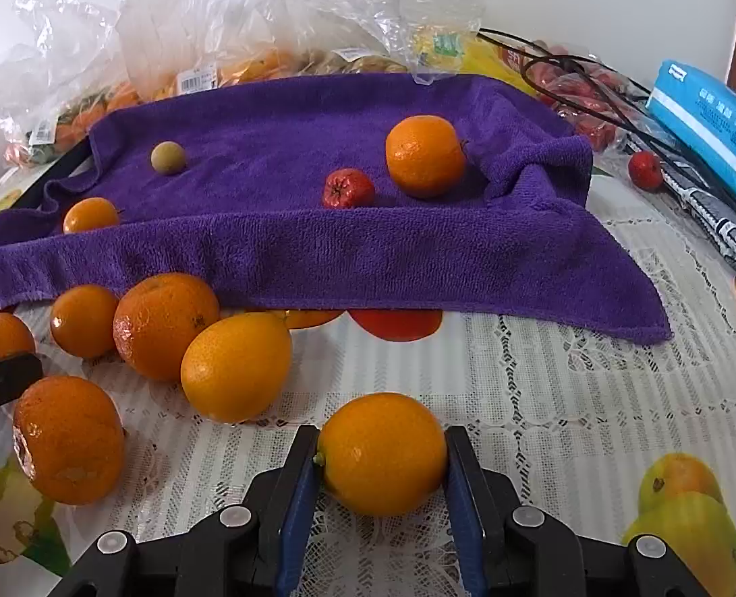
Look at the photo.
From where the picture was taken, the smooth orange seen at 382,455 is about 9.5 centimetres away.
The vector from the spot at 550,521 to the smooth orange seen at 382,455 has a length of 4.3 centimetres.
The range from the camera to the spot at 550,521 is 6.8 centimetres.
Between the spot at 326,393 and the spot at 434,469, the lens is nearest to the spot at 434,469.
The picture puts the spot at 46,273 at a depth of 16.4 centimetres.
The distance from the camera to the spot at 397,28 is 24.5 centimetres.
